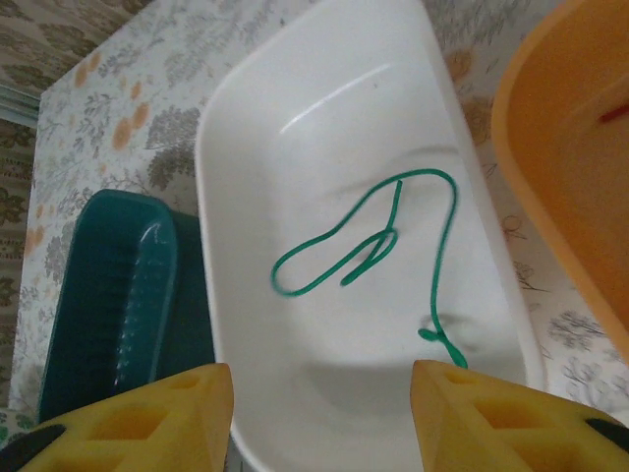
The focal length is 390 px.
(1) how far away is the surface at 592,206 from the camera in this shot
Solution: The depth is 17.7 centimetres.
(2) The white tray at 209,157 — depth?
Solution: I'd estimate 25.6 centimetres.
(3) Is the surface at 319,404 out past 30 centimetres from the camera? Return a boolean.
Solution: false
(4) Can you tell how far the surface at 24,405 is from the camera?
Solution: Maybe 51.7 centimetres.
